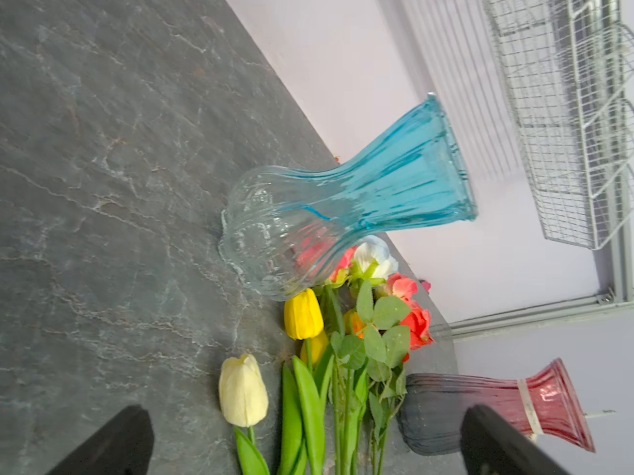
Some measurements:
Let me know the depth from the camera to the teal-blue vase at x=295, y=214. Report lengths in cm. 24cm
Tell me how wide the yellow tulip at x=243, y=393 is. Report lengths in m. 0.03m
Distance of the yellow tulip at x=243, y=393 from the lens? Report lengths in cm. 23cm
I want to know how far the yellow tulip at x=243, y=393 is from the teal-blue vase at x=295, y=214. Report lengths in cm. 12cm
